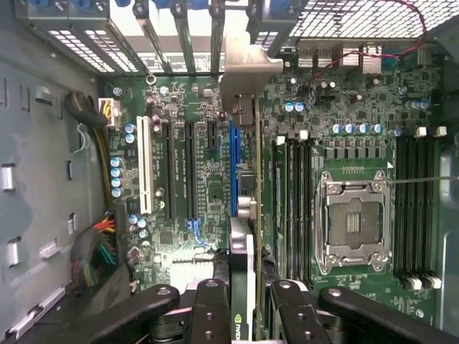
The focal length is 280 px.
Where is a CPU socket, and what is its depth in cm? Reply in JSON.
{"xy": [351, 208], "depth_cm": 27.4}
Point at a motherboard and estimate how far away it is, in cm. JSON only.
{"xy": [346, 132], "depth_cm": 26.4}
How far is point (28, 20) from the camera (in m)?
0.148
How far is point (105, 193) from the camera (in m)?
0.260
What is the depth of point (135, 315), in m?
0.085
